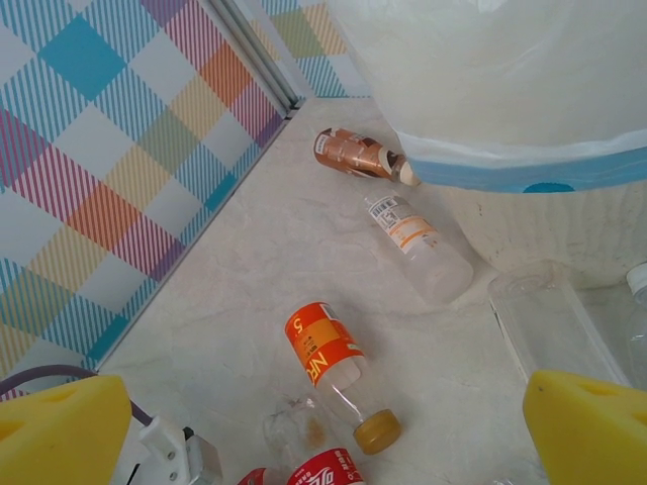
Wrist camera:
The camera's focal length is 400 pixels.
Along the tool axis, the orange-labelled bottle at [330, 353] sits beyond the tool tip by 22.5 cm.
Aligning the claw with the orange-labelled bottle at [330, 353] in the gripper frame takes 0.8 cm to the right and 18.8 cm down.
